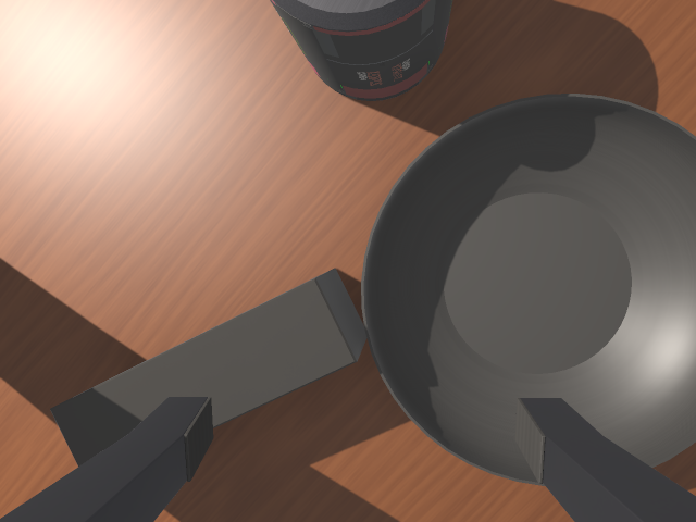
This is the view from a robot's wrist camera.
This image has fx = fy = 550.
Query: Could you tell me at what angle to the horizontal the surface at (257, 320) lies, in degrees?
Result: 0°.
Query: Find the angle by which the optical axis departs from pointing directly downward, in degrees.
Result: 7°.
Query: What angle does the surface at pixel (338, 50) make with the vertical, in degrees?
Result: 0°.
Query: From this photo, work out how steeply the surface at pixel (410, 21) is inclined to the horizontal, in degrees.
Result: 90°.
